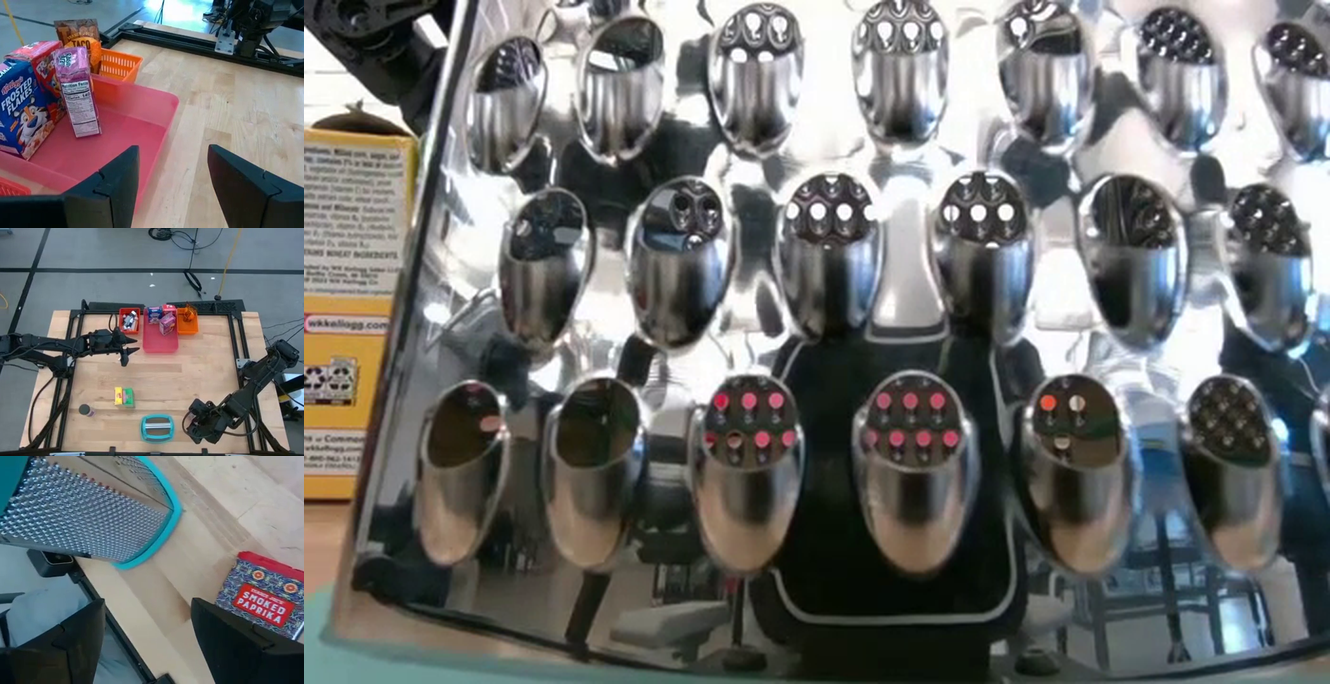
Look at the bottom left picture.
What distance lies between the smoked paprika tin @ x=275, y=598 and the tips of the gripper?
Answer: approx 107mm
